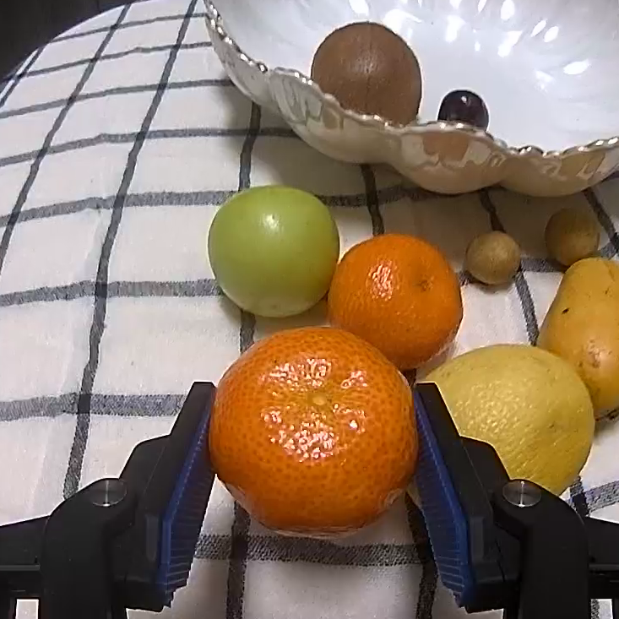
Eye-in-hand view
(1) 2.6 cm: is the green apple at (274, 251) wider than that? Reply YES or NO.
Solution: YES
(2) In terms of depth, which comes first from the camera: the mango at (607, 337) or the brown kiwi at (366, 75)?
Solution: the mango
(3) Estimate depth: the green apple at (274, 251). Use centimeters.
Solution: approx. 17.3 cm
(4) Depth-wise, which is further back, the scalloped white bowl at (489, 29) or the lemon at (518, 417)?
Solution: the scalloped white bowl
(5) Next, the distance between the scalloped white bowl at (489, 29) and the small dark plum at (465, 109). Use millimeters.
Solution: approx. 151 mm
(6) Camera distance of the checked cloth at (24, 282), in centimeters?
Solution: approx. 21.1 cm
